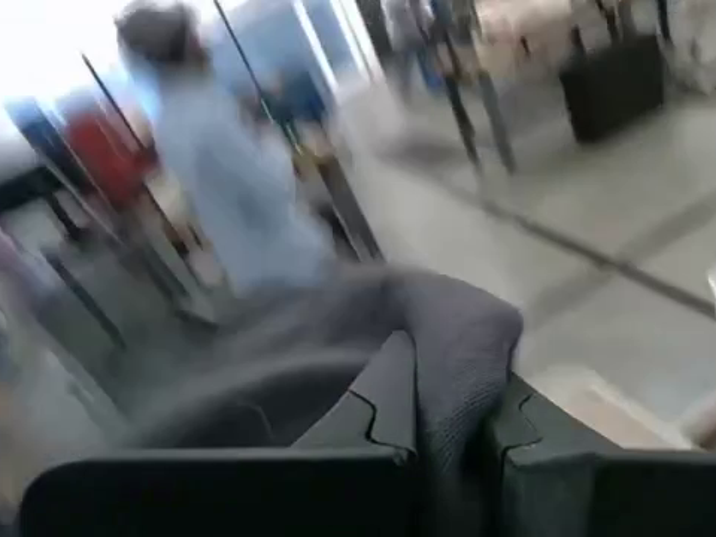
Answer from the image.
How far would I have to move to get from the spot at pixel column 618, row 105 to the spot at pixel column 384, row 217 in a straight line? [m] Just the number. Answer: 1.873
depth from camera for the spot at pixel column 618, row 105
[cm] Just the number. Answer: 324.4
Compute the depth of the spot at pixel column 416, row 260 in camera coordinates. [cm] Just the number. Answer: 313.6
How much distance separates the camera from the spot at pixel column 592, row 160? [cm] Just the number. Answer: 329.3
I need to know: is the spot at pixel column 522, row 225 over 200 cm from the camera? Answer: Yes
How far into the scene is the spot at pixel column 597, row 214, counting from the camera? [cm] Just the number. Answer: 273.0
